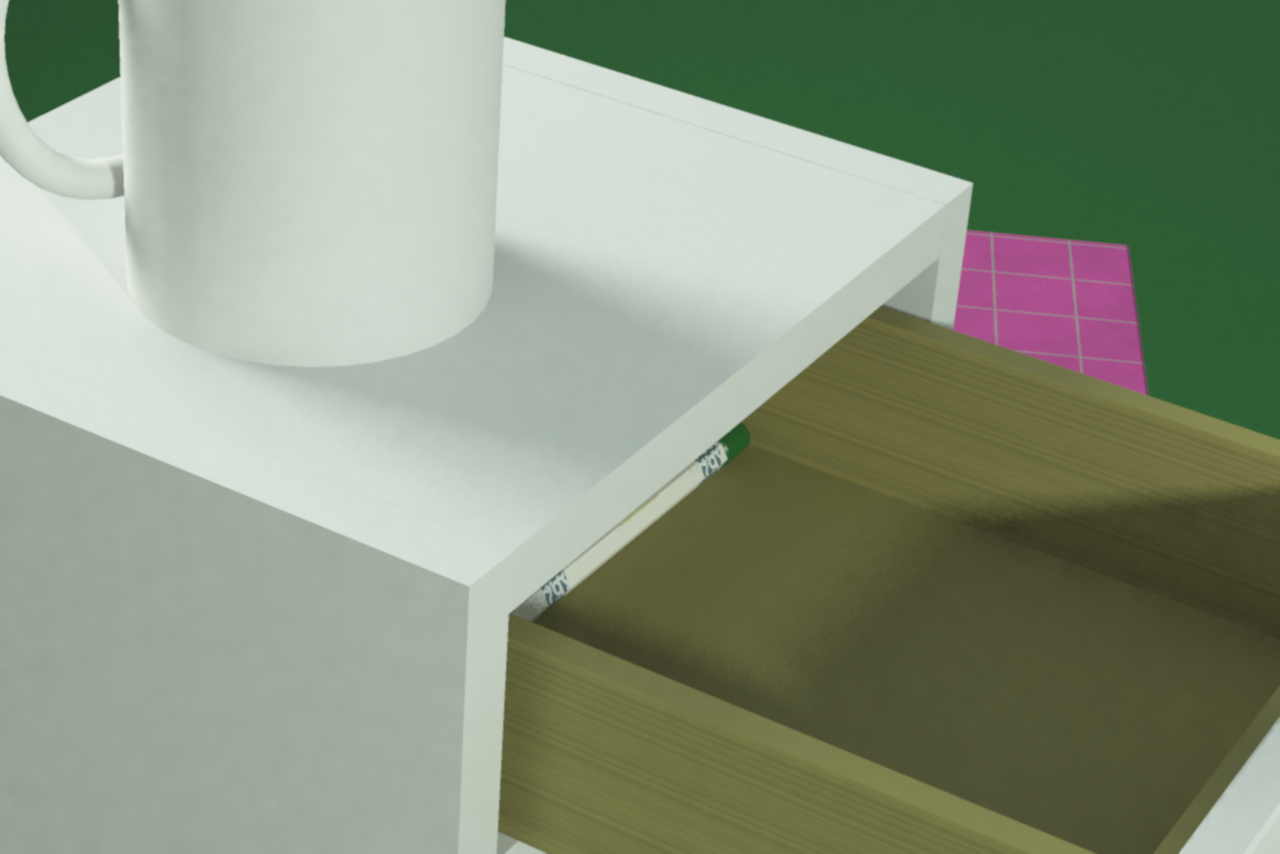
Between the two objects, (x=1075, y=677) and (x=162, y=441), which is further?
(x=1075, y=677)

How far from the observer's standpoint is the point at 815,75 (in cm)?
383.3

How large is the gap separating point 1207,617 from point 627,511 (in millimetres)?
183

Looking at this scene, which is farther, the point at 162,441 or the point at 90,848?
the point at 90,848

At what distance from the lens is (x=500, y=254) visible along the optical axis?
74.3 centimetres

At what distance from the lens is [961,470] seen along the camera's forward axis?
2.607 ft

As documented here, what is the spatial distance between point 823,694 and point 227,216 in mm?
189

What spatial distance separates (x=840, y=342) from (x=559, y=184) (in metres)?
0.088

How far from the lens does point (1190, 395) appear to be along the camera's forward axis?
3.174 m

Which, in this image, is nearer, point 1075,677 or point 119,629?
point 119,629

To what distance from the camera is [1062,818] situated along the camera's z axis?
2.274 feet

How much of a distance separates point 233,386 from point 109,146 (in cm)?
13.0

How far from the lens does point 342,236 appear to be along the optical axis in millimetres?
673

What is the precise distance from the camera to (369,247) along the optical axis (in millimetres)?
677

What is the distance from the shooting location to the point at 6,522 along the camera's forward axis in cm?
68.6

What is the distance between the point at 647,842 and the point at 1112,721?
5.39 inches

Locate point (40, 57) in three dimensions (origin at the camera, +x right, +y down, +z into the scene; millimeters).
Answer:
(-758, -467, 3726)

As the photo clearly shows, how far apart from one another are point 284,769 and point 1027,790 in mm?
176

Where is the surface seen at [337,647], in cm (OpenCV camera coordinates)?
(-6.6, 4.8, 64.4)

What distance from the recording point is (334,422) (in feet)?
2.193

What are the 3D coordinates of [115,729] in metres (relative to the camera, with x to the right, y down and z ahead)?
(-0.124, 0.072, 0.697)
